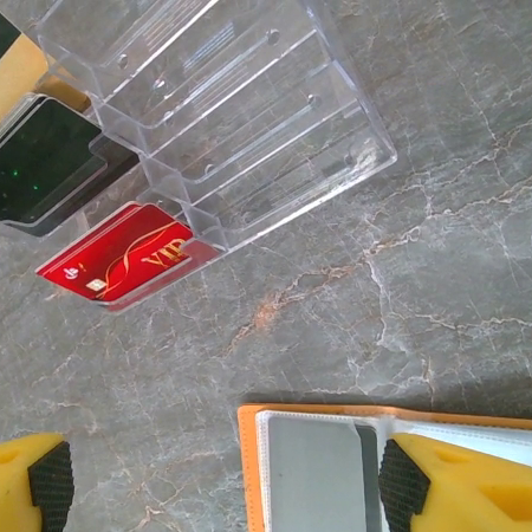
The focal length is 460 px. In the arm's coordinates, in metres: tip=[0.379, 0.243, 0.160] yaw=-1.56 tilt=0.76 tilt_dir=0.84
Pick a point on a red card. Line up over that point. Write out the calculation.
Red card: pixel (118, 266)
Going straight down, the gripper lands at: (402, 365)
Gap right in the image ≈ -0.142 m
Gap up in the image ≈ 0.048 m
Image right, in the arm's axes = (cos(yaw), sin(yaw)) = (cos(-1.56), sin(-1.56)) = (0.011, -1.000)
Image up, in the arm's axes = (-sin(yaw), cos(yaw)) = (1.000, 0.011)
Move = gap right · image right + gap up · image up = -0.142 · (0.011, -1.000) + 0.048 · (1.000, 0.011) = (0.046, 0.143) m
Target = tip + move = (0.379, 0.243) + (0.046, 0.143) = (0.425, 0.386) m
Length of the move = √(0.046² + 0.143²) = 0.150 m
Lined up before the move (within 0.02 m)? 0.150 ≥ 0.02, so no
